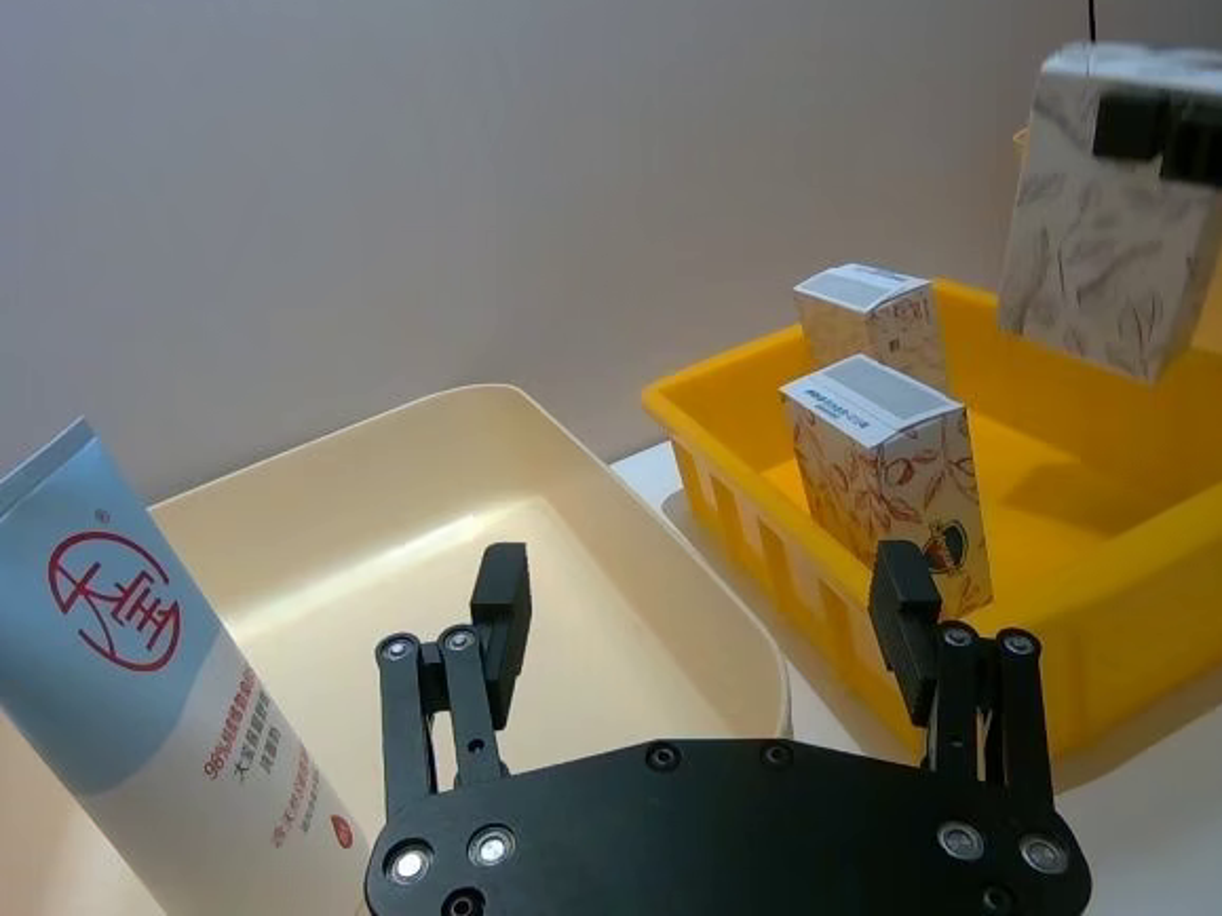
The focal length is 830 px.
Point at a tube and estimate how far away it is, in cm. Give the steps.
Position in the image: (142, 705)
Endpoints: (58, 776), (240, 653)
Size in the image = sqrt((240 - 58)^2 + (776 - 653)^2) = 220 px
Actual size: about 5.3 cm
Depth = focal length * actual size / size in the image = 830 * 5.3 / 220 = 20.0 cm
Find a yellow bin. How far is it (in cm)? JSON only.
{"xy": [1166, 520], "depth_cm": 23.1}
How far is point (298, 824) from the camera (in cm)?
22.1
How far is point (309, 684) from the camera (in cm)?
38.2
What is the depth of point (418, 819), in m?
0.116
